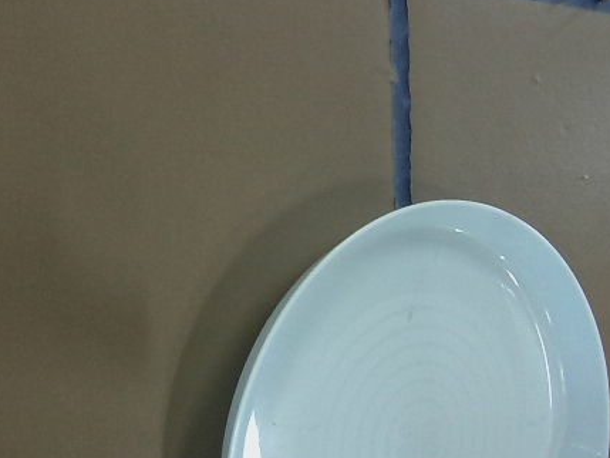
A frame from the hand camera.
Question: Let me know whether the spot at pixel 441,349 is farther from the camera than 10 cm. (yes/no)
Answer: Yes

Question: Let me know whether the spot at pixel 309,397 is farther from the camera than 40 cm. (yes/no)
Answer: No

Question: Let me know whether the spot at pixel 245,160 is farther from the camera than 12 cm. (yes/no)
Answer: Yes

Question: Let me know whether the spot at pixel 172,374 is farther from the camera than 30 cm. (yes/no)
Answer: No

